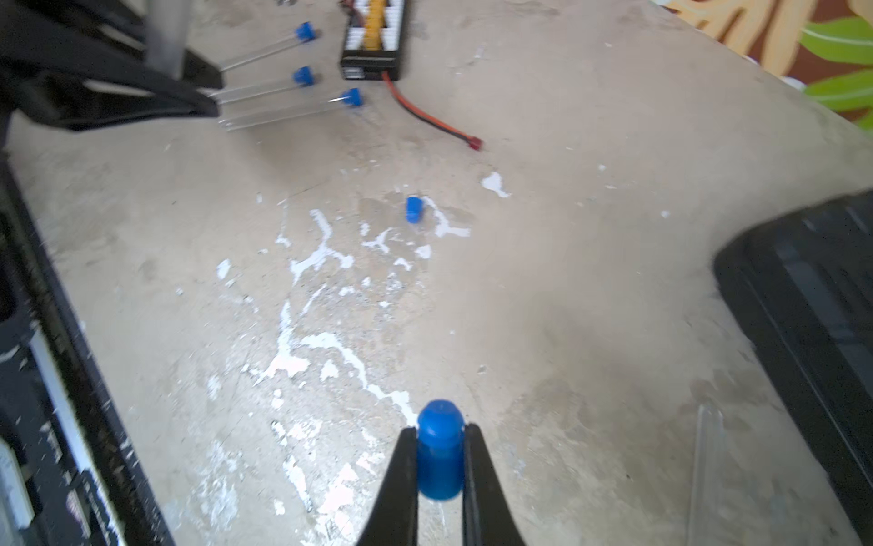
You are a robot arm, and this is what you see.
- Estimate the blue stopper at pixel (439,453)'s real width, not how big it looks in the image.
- 13 millimetres
